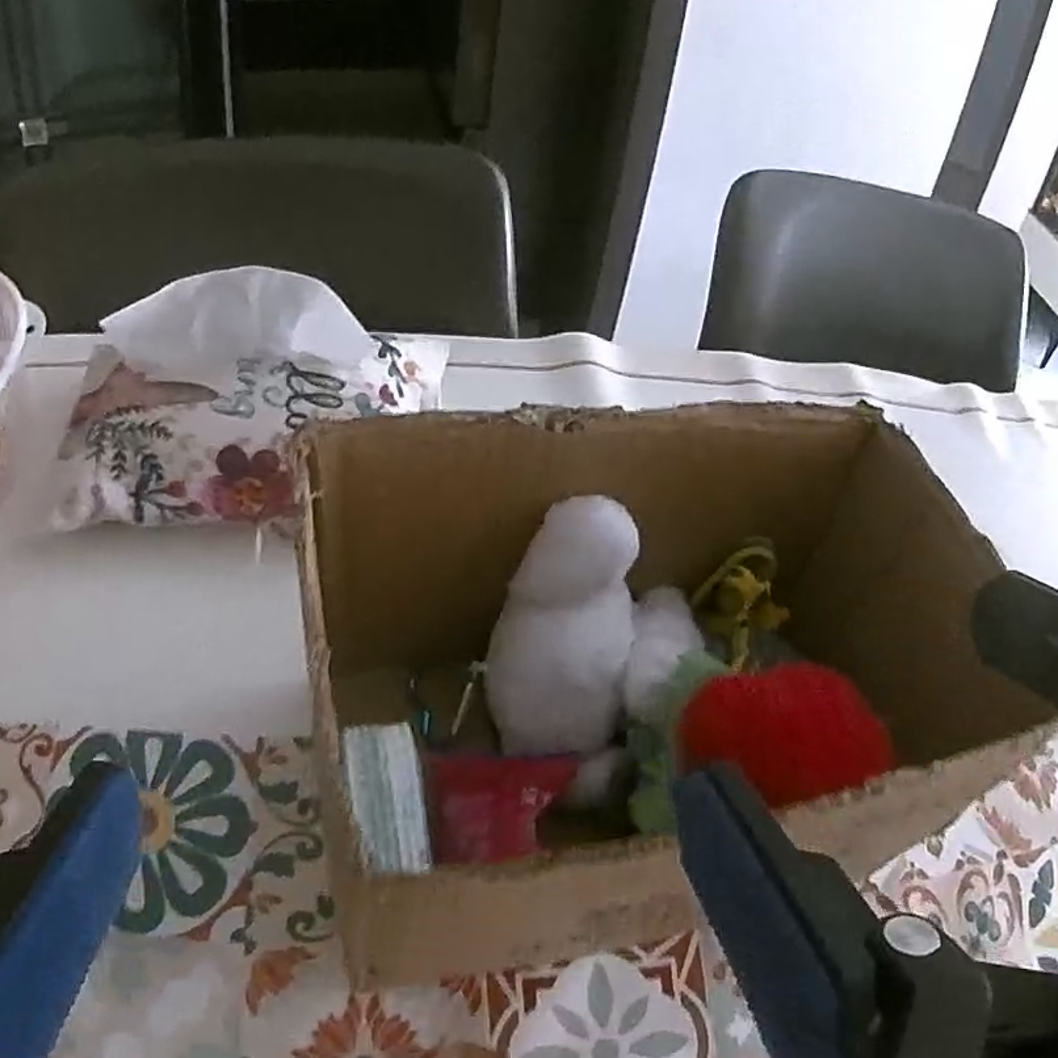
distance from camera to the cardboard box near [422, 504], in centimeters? 28.2 centimeters
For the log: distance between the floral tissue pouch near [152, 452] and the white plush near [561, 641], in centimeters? 22.1 centimeters
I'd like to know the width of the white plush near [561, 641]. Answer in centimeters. 5.1 centimeters
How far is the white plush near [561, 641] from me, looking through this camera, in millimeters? 295 millimeters
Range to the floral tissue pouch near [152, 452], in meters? 0.385 meters
